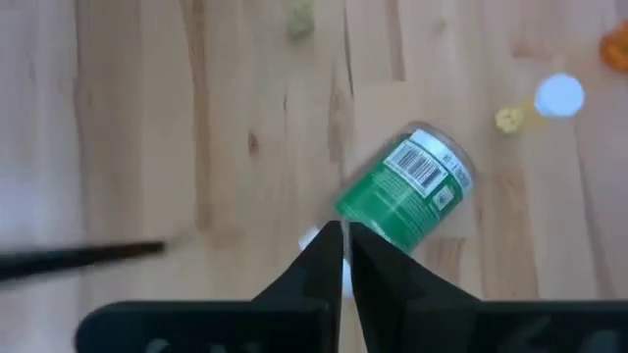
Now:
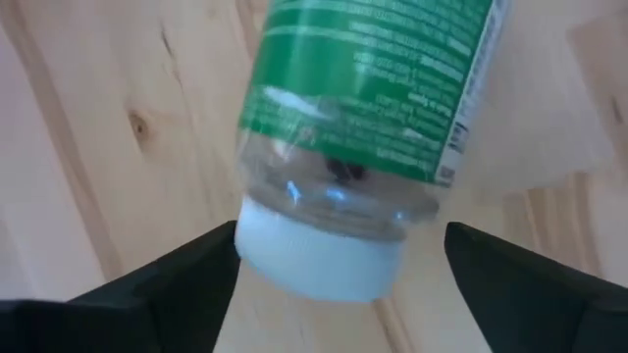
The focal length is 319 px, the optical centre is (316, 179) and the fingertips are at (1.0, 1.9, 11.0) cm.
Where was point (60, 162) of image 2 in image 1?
[194, 143]
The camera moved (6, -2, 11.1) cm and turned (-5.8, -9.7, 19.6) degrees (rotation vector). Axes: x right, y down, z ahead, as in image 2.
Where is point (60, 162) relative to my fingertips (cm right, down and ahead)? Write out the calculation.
In image 1: (194, 143)
Lens distortion: small
Without the rotation = (194, 143) rotated by (5.8, 9.7, -19.6) degrees = (241, 146)
Parallax in x = 241 - 60 = 181 px
Pixels from centre = 241 - 316 = -75 px
Depth = (focal length × move right - pixels from centre × move ahead) / parallax = (319 × 6 - (-75) × 11.1) / 181 = (1914 - (-832.5)) / 181 = 2746.5 / 181 = 15.2 cm
Right of the camera ≈ -12.4 cm
Down from the camera ≈ -0.8 cm
From the fingertips = (right, down, depth) - fingertips = (-12.4, -0.8, 15.2) - (1.0, 1.9, 11.0) = (-13.4, -2.7, 4.2) cm
If I closed now, would that point be between the fingertips? no
